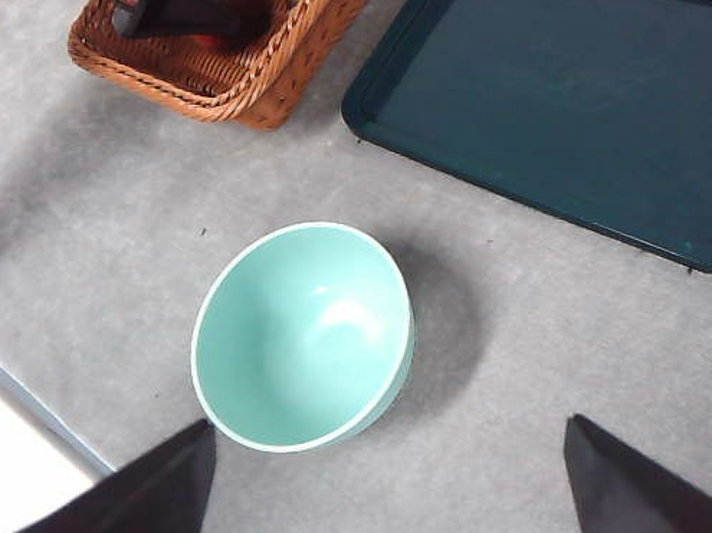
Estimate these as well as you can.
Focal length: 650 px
how far to strafe and how far to raise or lower to aim at the dark tray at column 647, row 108
Roughly is fine. Write numbers in words.
fourteen centimetres right, three centimetres up
How do I get my jaws over to the basket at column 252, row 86? Need all three directions. Roughly is fine. Write numbers in words.
eight centimetres left, four centimetres up, thirty centimetres forward
Which side would I find the bowl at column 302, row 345 on relative to my fingers, left or right?
left
